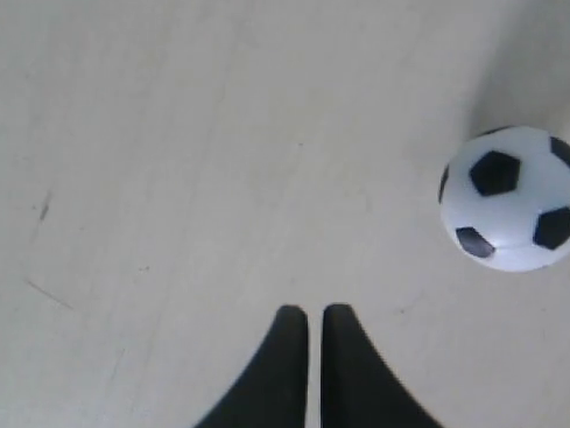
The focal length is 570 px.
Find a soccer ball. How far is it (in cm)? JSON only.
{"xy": [516, 189], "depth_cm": 12.8}
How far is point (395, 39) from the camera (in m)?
0.142
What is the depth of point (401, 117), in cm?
15.0
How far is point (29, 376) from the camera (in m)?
0.162
